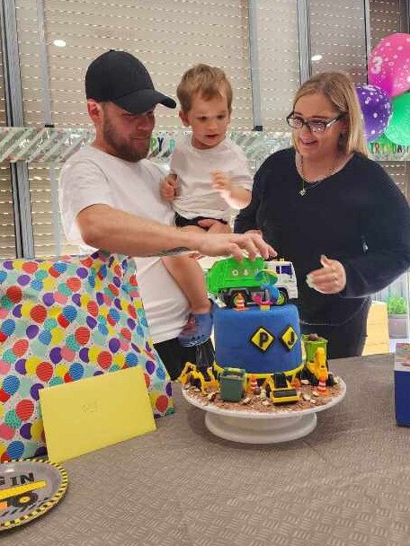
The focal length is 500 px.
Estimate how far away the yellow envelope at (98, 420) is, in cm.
91.7
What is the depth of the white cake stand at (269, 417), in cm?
91.5
